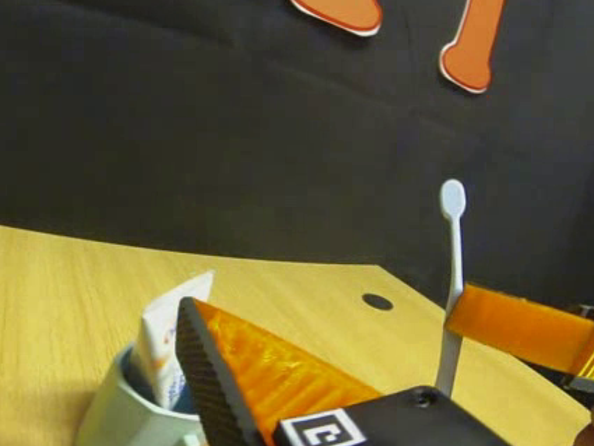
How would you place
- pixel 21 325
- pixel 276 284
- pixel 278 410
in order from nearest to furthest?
pixel 278 410 → pixel 21 325 → pixel 276 284

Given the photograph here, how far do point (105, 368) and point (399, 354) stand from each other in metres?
0.37

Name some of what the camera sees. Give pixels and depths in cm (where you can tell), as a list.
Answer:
- toothpaste (168, 339)
- toothbrush (453, 200)
- cup (129, 443): 20.8 cm

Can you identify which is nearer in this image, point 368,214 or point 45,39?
point 45,39

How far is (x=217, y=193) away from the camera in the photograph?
611mm

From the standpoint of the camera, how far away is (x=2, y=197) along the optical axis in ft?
1.52

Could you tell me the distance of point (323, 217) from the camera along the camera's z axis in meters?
0.73

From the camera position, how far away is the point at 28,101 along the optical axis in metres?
0.42

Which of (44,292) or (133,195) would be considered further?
(133,195)

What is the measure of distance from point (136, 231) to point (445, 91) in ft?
1.89

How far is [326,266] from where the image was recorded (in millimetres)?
792

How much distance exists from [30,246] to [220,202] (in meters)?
0.27

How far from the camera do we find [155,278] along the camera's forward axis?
539mm

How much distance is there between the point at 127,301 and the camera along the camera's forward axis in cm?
46.5

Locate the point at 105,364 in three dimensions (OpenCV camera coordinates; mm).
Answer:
(-150, 145, 349)

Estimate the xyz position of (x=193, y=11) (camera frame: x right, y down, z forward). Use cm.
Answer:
(-10.6, -28.2, 46.7)

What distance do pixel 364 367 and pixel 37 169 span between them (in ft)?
1.56

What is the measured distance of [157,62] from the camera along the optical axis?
0.48 m
